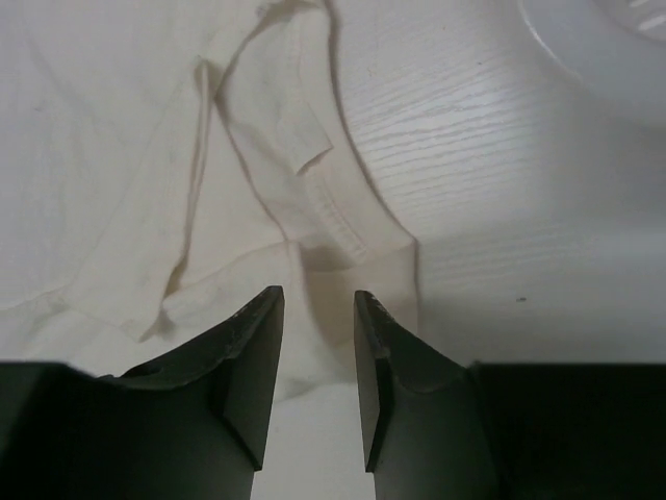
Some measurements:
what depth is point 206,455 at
Roughly 67 mm
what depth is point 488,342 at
Roughly 190 mm
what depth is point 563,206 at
Roughly 170 mm
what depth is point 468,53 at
Roughly 179 mm
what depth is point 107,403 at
Roughly 40 mm
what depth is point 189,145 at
Roughly 254 mm
